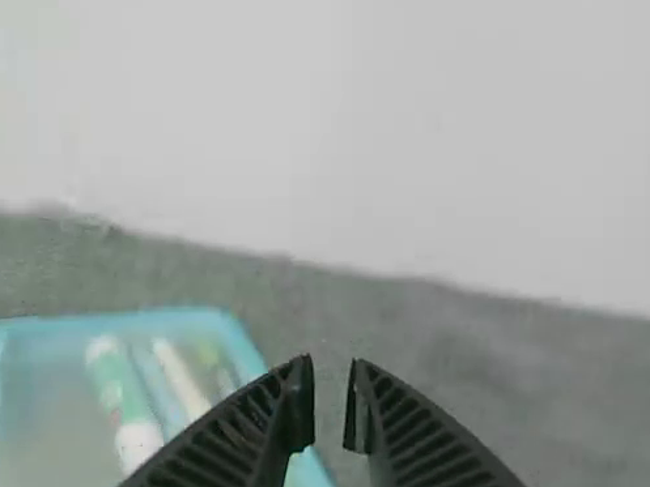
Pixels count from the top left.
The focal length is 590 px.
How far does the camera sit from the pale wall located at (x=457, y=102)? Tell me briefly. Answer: 41.9cm or so.
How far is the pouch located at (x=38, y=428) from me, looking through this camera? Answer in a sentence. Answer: The pouch located at (x=38, y=428) sits about 26.5cm away.
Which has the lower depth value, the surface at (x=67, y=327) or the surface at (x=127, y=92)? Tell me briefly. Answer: Should be the surface at (x=67, y=327).
